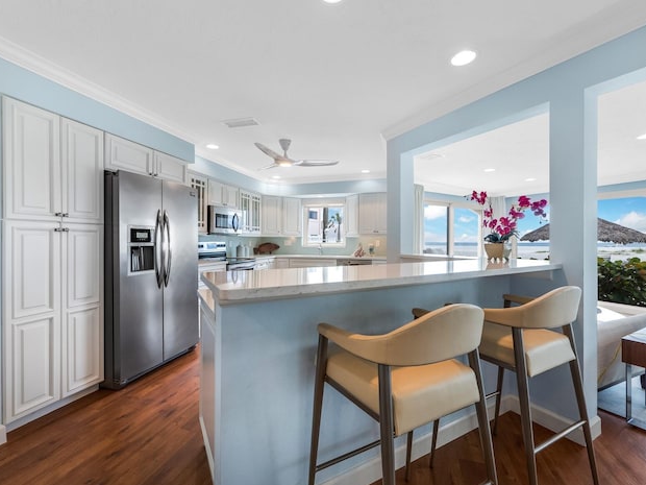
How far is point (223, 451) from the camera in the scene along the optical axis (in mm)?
1206

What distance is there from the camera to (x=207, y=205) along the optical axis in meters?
4.41

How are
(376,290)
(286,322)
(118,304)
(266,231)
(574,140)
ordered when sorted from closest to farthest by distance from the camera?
(286,322) < (376,290) < (574,140) < (118,304) < (266,231)

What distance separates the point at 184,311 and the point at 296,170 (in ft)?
10.7

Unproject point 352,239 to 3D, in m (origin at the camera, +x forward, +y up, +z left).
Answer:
(6.41, 0.07, -0.61)

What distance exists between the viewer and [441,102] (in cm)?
280

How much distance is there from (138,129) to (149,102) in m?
0.31

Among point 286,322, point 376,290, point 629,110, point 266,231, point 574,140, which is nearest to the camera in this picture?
point 286,322

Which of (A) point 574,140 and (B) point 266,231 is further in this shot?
(B) point 266,231

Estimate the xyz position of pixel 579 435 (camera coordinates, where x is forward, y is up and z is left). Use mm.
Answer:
(1911, -1183, -1576)

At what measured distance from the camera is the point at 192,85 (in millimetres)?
2490

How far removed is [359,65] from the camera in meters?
2.21

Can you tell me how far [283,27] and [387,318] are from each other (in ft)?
5.85

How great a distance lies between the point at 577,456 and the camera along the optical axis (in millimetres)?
1813

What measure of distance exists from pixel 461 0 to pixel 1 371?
3456 mm

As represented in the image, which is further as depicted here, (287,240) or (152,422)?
(287,240)

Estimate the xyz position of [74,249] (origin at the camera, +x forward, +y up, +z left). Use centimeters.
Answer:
(237, -6, 193)

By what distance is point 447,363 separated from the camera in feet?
3.99

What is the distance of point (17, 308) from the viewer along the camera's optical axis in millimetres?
2016

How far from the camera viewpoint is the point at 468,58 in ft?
7.01

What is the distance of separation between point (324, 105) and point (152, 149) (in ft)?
5.87

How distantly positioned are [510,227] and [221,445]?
7.54ft

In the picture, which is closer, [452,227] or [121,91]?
[121,91]
